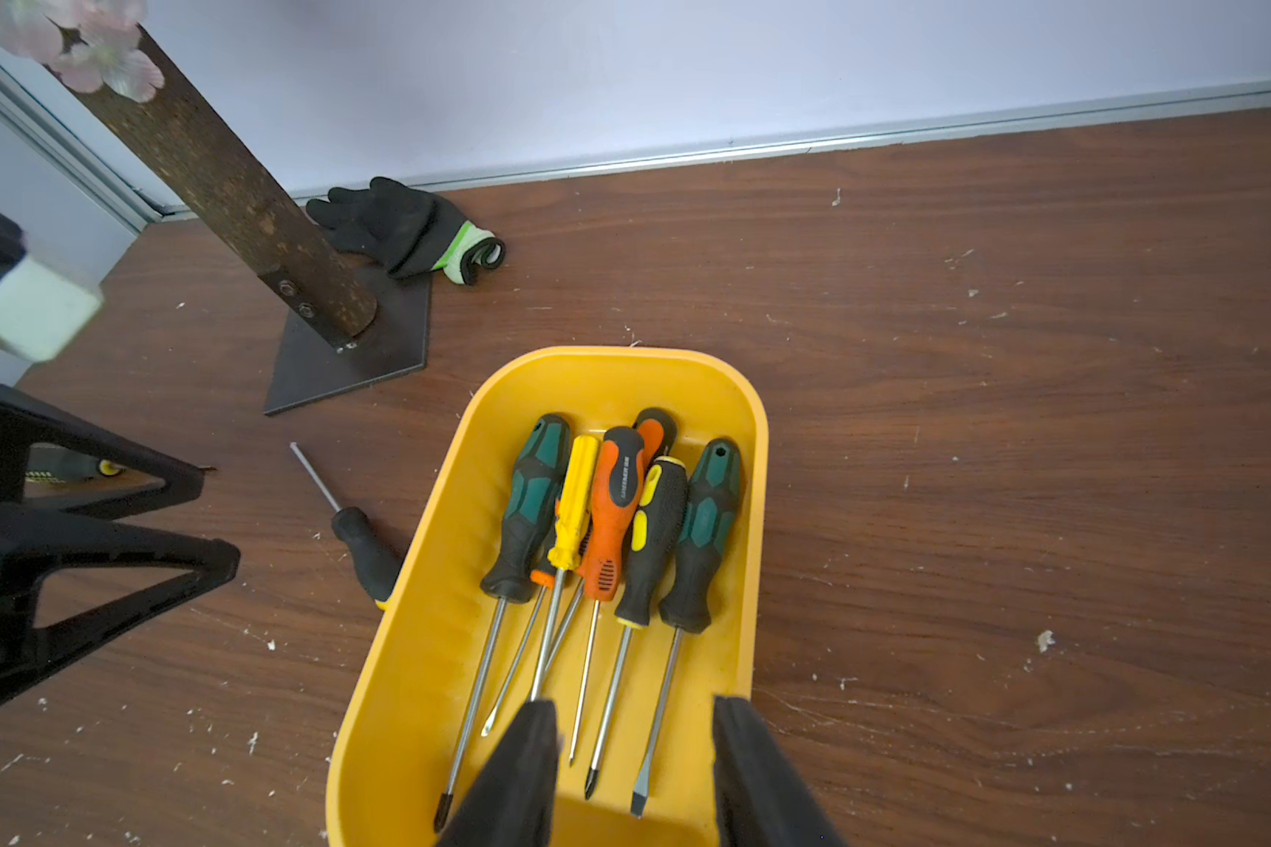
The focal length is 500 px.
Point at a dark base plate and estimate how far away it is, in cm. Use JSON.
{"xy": [316, 374], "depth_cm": 43.7}
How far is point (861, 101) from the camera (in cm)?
40.6
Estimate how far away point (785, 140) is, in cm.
43.9
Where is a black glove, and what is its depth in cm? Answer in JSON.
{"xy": [390, 223], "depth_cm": 48.9}
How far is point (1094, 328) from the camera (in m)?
0.298
